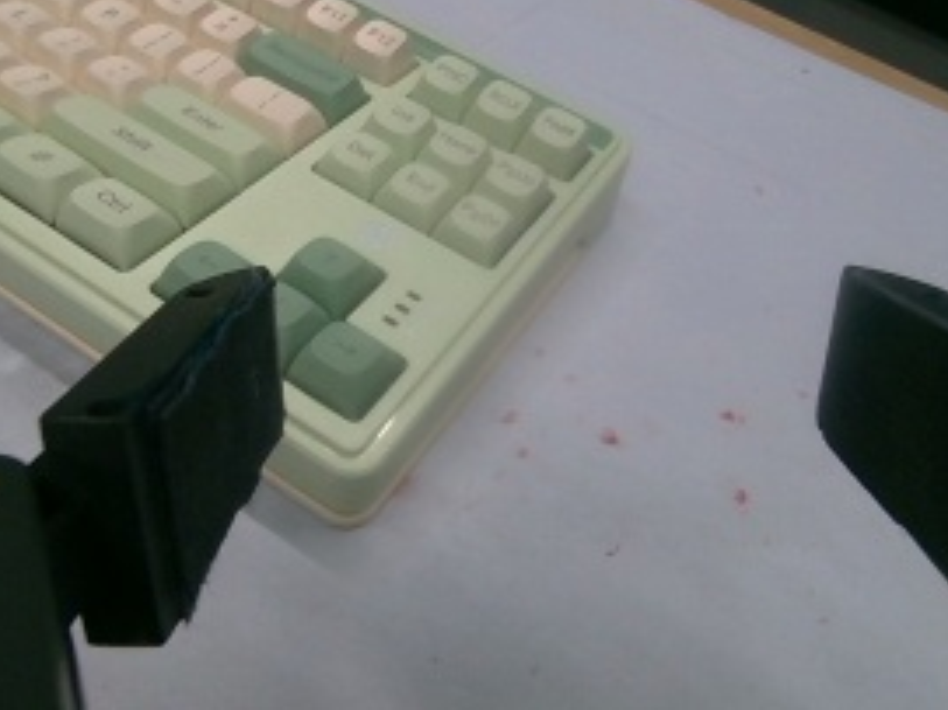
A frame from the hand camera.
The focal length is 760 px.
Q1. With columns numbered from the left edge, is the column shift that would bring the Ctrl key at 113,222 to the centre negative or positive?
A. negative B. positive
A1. B

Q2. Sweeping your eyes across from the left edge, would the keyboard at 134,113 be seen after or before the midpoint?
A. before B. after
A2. A

